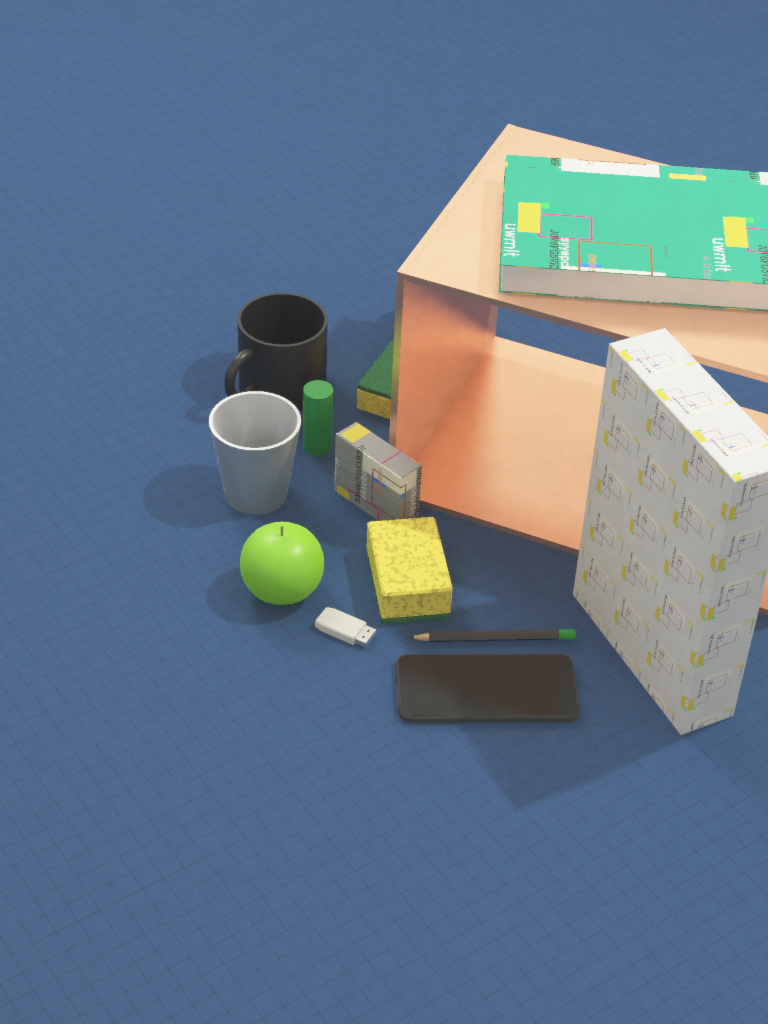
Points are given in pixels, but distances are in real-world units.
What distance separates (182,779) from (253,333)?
1.746 feet

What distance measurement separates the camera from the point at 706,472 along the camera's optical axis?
139.4 cm

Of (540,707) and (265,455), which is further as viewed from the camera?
(265,455)

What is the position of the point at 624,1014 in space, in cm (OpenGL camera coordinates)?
(17.3, -36.0, -135.3)

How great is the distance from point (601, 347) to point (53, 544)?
0.606 m

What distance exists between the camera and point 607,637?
5.331ft

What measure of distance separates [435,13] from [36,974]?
149.5 centimetres

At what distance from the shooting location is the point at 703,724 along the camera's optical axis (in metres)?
1.554

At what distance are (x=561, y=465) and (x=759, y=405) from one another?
231 millimetres

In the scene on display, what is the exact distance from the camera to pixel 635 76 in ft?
7.686

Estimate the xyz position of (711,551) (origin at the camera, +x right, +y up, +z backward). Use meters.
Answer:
(0.247, -0.030, -1.420)

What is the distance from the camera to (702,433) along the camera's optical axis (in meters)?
1.399

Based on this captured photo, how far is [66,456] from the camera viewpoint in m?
1.779

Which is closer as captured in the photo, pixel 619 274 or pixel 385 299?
pixel 619 274

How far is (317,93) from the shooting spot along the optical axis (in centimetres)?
228.6

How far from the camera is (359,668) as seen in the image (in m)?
1.592

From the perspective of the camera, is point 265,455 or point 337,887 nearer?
point 337,887
